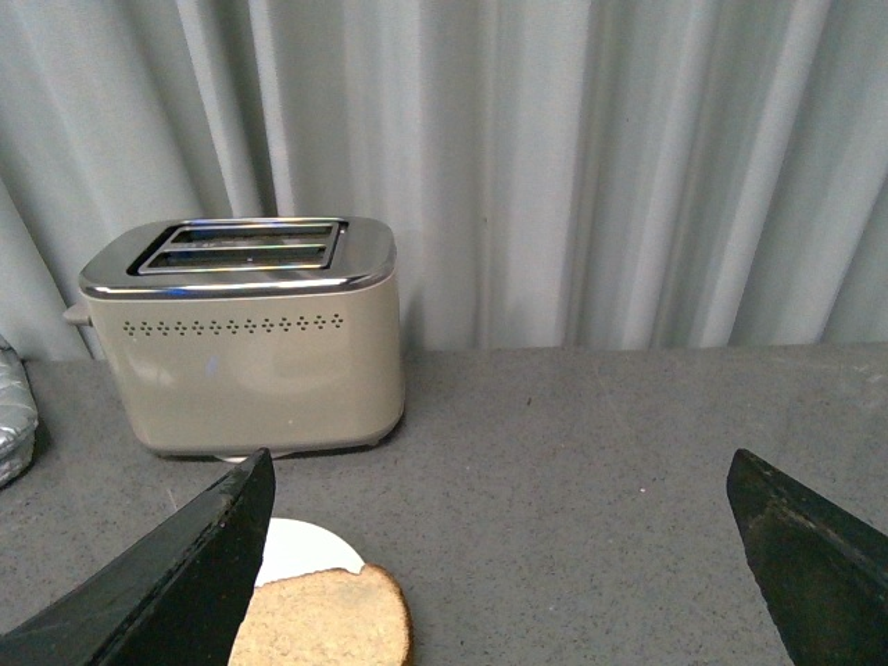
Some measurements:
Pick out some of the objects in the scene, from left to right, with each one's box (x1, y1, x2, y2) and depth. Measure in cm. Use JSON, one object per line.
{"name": "white curtain", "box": [0, 0, 888, 358], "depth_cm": 61.7}
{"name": "beige toaster", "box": [67, 218, 404, 456], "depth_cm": 43.3}
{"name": "toasted bread slice", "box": [229, 565, 411, 666], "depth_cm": 35.3}
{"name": "white plate", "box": [255, 518, 364, 587], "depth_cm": 41.6}

